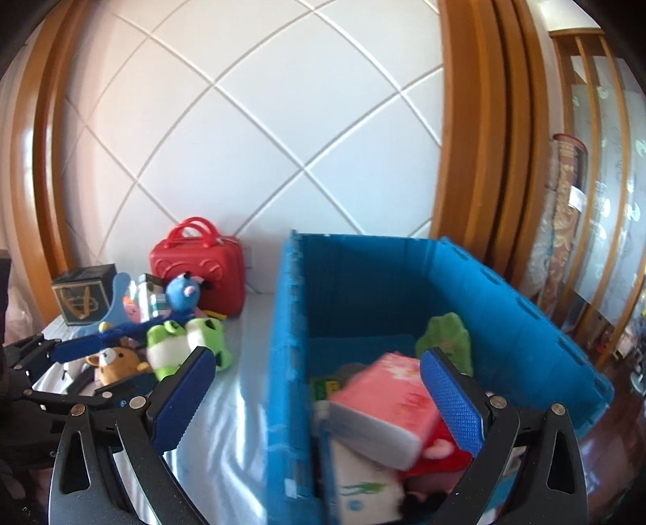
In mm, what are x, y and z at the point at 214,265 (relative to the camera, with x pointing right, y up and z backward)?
(-294, 25, -671)

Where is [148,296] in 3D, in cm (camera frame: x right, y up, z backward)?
(-47.5, -6.3, -58.7)

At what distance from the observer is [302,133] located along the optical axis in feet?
2.22

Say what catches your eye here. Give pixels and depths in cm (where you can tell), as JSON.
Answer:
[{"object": "green plush", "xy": [443, 339], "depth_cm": 53.3}, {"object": "blue bin", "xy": [290, 323]}, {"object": "pink tissue pack", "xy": [387, 396], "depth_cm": 20.4}, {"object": "red case", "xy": [202, 267], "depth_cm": 67.2}]

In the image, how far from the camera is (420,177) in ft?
2.65

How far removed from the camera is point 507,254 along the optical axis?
0.79 metres

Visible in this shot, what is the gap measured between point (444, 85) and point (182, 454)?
1276 millimetres

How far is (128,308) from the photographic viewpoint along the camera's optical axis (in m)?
0.56

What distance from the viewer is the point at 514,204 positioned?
2.261 ft

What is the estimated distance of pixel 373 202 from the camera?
2.674ft

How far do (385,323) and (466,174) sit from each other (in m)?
0.57

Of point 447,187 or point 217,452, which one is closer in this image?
point 217,452

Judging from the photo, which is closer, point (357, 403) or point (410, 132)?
point (357, 403)

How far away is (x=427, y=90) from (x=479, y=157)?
0.31 m

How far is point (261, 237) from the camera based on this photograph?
30.78 inches

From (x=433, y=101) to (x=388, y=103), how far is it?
19.7cm

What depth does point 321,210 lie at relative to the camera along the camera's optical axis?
0.79 metres

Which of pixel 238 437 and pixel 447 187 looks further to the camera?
pixel 447 187
